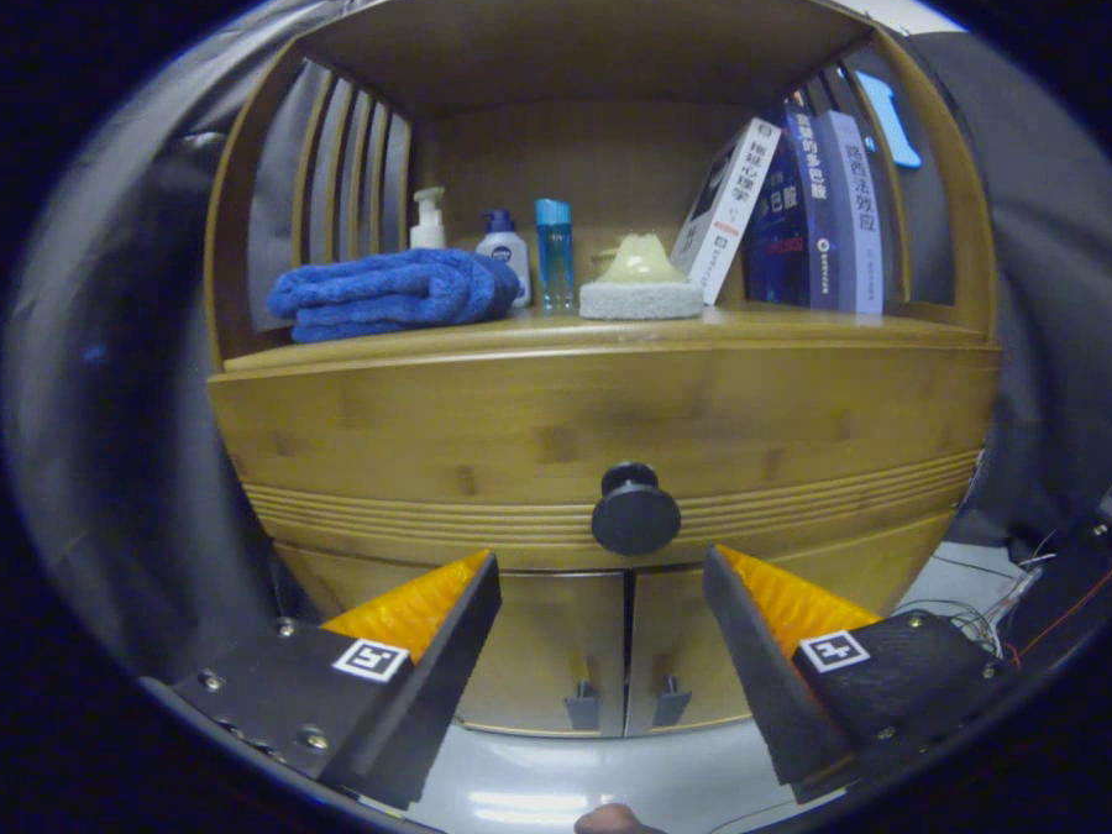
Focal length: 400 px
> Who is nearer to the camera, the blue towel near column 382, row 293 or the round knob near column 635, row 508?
round knob
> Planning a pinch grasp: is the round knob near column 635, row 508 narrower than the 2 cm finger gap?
No.
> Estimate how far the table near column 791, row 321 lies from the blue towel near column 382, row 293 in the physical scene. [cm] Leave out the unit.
25.4
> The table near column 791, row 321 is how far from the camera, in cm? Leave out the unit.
20.6
